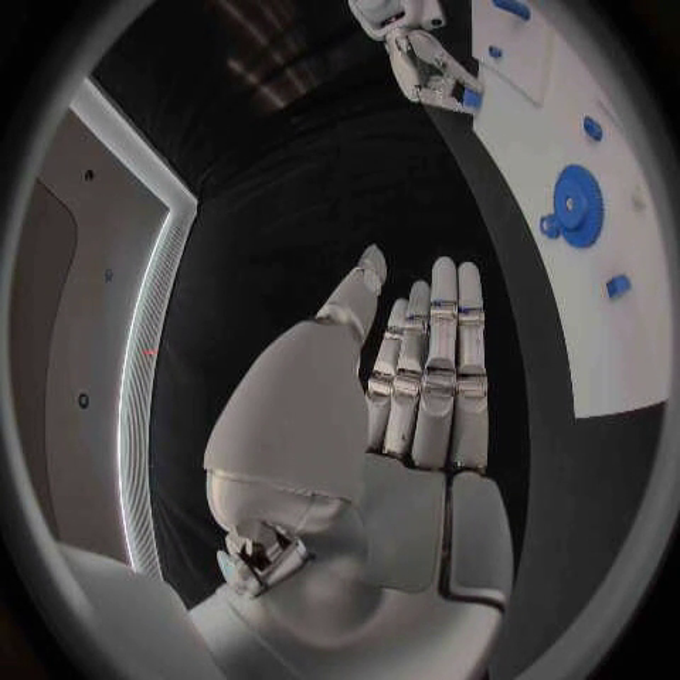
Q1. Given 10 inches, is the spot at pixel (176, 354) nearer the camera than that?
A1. No.

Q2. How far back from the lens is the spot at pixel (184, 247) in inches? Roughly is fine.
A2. 45 inches.

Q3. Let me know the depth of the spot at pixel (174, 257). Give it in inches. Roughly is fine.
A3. 43 inches.

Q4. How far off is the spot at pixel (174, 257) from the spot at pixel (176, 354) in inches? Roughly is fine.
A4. 30 inches.

